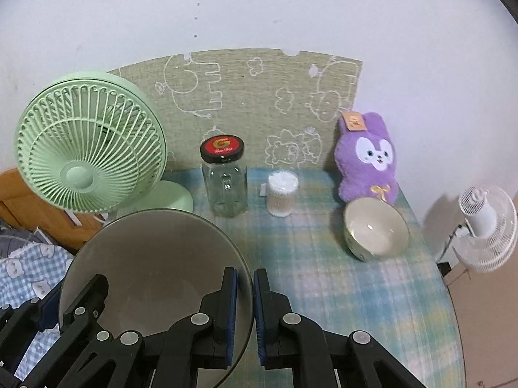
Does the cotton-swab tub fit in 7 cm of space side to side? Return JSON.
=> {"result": true}
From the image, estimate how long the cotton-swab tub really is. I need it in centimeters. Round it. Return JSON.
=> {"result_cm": 9}
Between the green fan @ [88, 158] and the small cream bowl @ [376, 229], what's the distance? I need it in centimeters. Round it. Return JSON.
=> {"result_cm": 45}
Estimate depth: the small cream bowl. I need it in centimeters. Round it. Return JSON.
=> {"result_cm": 36}
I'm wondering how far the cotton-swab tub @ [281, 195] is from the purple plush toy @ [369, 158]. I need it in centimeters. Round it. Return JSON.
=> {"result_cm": 18}
